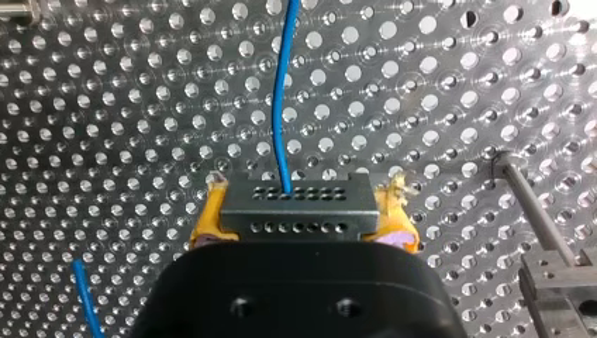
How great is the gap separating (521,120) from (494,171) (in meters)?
0.030

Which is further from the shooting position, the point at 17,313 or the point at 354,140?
the point at 17,313

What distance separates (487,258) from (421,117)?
0.097m

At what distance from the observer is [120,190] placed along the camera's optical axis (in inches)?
11.94

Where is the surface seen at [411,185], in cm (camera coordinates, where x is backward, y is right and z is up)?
(-25.2, 6.9, -0.6)

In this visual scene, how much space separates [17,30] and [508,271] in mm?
347

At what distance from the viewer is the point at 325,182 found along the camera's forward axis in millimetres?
127

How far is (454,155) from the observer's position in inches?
9.47

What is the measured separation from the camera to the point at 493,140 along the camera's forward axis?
0.232 meters

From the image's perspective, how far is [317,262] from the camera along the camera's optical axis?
81 mm

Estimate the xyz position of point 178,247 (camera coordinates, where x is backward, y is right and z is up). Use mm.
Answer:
(-310, -87, -54)

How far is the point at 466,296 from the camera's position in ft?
0.883

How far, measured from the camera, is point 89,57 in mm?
271

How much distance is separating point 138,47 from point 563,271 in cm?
24.9

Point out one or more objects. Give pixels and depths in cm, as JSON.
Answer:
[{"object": "connector", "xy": [296, 211], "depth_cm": 11.4}]

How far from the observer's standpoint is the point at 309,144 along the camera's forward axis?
0.844ft

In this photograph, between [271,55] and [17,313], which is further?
[17,313]

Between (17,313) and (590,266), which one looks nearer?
(590,266)
